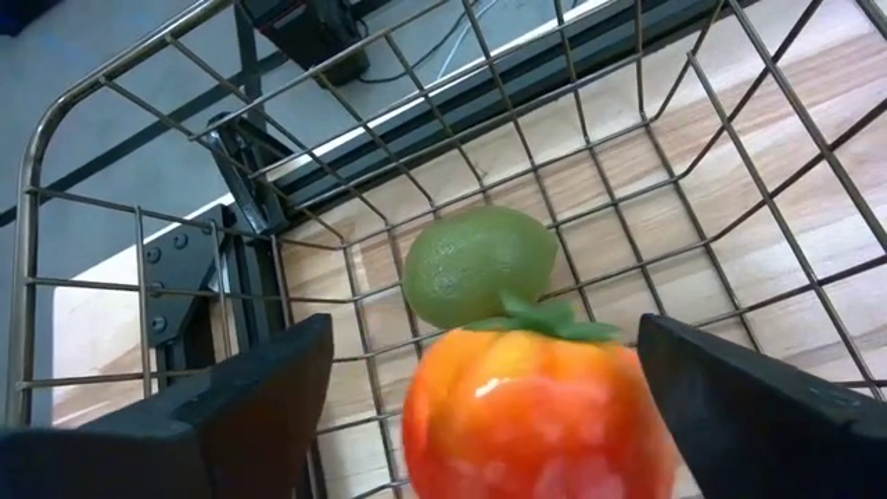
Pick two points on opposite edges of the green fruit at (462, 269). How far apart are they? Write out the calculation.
True span ≈ 6.0 cm
Edges: (403, 290), (554, 239)
Span in the image = sqrt((554 - 403)^2 + (290 - 239)^2) = 159 px
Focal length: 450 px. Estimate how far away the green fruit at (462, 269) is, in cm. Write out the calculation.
Depth = focal length * true span / span in the image = 450 * 6.0 / 159 = 17.0 cm
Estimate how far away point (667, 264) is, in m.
0.174
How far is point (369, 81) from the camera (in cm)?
135.0
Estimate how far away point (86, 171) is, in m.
1.615
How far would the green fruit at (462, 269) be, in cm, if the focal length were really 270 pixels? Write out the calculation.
Depth = focal length * true span / span in the image = 270 * 6.0 / 159 = 10.2 cm
